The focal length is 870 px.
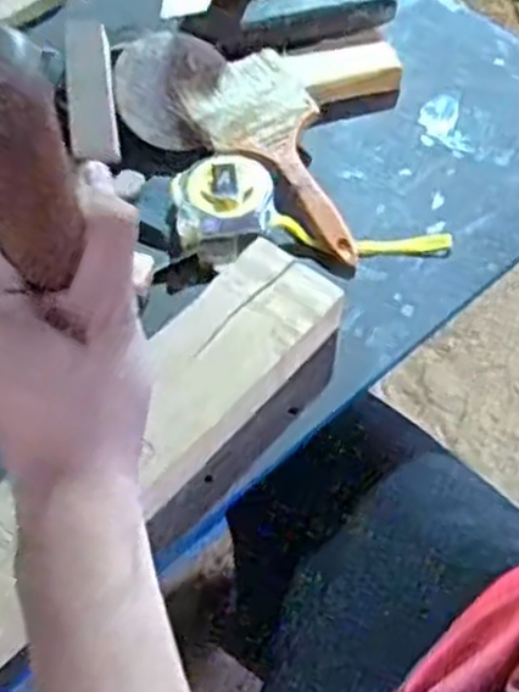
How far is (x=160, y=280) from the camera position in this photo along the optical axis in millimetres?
608

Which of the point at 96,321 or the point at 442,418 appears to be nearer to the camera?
the point at 96,321

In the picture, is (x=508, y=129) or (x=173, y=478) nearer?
(x=173, y=478)

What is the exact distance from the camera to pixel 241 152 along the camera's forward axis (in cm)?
62.5

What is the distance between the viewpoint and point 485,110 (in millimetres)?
682

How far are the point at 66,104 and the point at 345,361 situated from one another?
27.6cm

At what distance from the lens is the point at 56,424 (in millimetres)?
303

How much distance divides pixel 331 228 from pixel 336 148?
0.277 ft

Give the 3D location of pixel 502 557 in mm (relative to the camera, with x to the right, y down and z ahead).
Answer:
(155, 135, 555)

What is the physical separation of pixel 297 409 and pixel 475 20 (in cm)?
39.7

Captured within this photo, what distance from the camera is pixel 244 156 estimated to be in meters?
0.623

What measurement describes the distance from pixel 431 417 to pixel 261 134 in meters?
0.827

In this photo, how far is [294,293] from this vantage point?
1.802 ft

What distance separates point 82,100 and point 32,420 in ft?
1.303

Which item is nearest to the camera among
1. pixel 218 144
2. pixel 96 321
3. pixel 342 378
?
pixel 96 321

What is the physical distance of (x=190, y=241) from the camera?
602mm

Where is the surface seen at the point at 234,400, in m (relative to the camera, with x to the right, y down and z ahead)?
(-0.015, 0.032, 0.513)

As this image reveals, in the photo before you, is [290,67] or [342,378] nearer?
[342,378]

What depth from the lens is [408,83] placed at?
0.695 m

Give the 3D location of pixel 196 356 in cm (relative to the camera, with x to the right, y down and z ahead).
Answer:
(-3.8, 0.6, 52.9)

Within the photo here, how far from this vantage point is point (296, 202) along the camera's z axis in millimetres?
617

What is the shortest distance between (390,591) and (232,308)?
0.202m

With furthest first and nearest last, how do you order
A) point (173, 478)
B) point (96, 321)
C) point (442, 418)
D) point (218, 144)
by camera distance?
point (442, 418) → point (218, 144) → point (173, 478) → point (96, 321)
